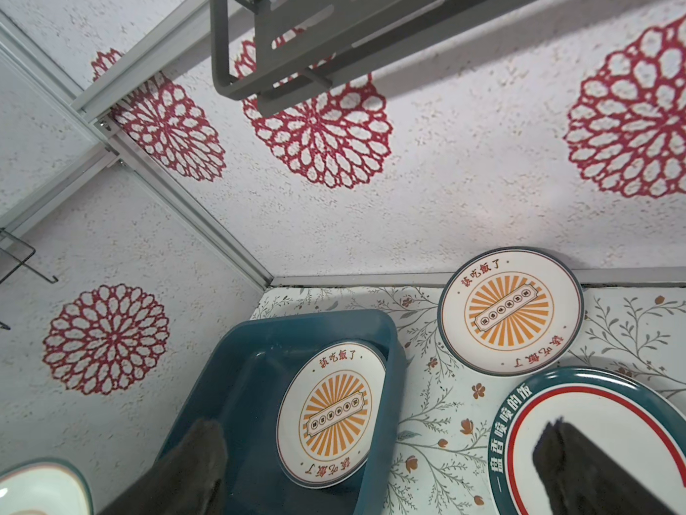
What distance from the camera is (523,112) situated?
0.31 m

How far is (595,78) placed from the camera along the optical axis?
262 millimetres

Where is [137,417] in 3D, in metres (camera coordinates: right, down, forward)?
(-0.355, 0.265, 0.650)

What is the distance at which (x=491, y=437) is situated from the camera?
324mm

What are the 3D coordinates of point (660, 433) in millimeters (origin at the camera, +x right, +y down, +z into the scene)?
(278, 145, 255)

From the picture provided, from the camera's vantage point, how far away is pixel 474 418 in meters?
0.36

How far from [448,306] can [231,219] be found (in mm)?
465

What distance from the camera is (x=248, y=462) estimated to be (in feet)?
1.65

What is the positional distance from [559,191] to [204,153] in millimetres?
529

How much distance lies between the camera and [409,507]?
0.35 metres

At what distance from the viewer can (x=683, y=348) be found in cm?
28.3

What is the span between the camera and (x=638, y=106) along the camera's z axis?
26.2cm

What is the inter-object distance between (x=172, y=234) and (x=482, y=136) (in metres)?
0.60

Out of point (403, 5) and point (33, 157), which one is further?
point (33, 157)

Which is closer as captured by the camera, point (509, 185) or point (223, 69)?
point (223, 69)

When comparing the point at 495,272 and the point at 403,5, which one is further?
the point at 495,272

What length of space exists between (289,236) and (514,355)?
44.7cm

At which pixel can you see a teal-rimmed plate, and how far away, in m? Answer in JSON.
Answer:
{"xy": [600, 415], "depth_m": 0.288}
